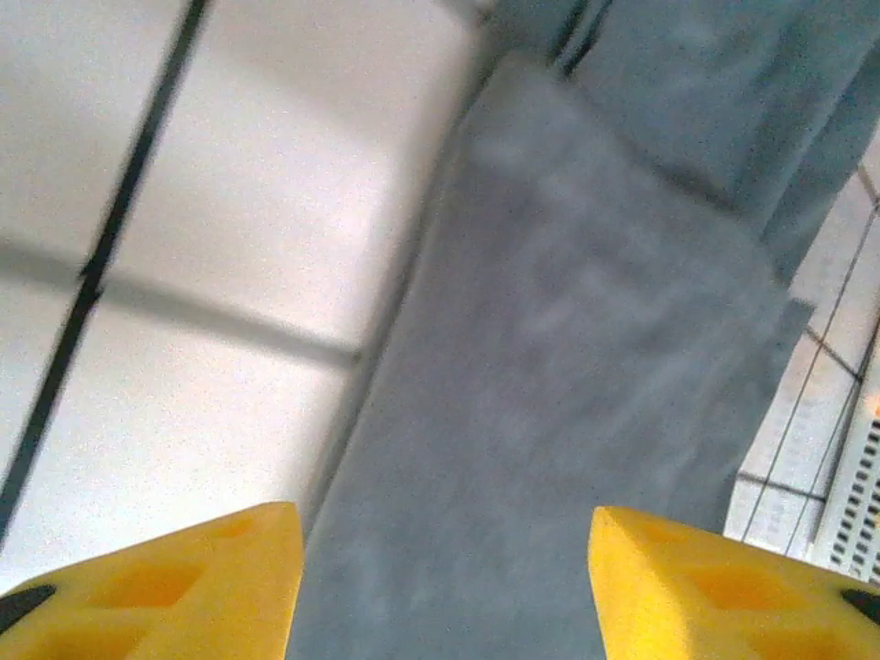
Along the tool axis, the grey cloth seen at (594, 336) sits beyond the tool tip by 10.8 centimeters.
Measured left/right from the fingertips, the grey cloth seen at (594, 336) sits 5.5 centimeters to the right.
